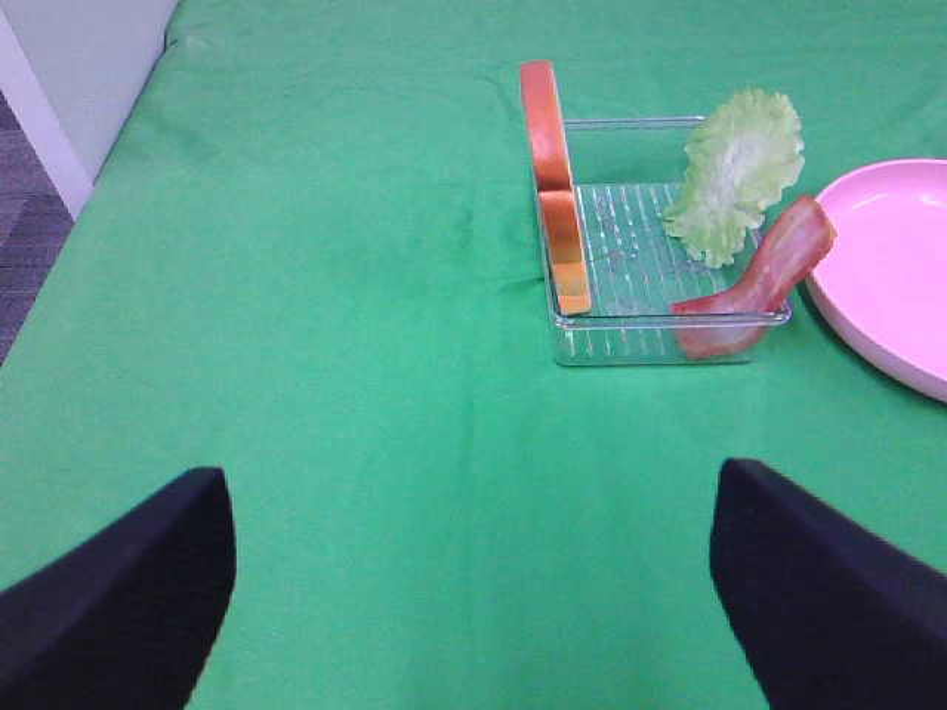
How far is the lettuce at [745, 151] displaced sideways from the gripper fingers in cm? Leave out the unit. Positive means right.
18.0
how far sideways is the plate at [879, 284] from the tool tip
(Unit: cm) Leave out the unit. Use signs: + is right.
26.4
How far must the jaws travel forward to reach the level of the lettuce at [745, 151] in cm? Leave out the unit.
37.3
